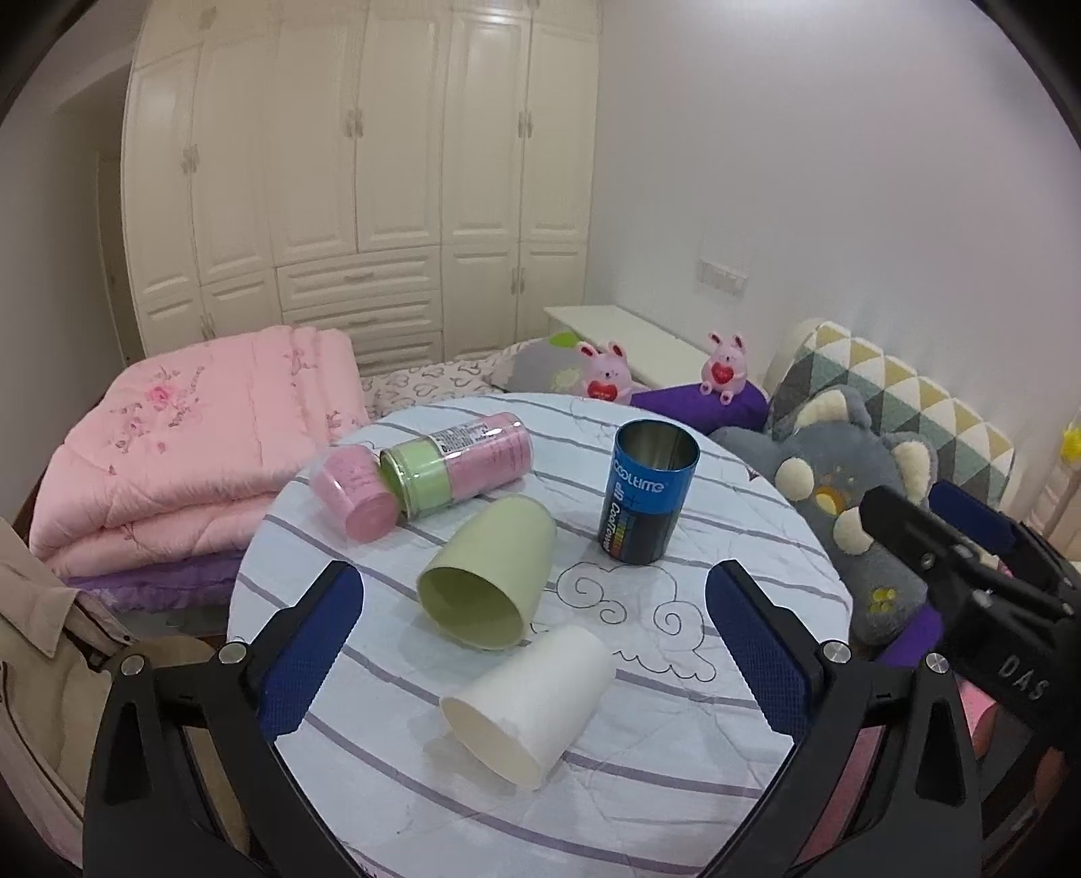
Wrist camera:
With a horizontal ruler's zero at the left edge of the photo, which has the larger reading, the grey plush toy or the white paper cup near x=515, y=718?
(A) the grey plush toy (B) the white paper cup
A

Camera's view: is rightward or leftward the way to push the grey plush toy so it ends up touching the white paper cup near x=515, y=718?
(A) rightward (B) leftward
B

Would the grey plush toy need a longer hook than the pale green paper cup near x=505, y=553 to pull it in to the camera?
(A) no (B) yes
B

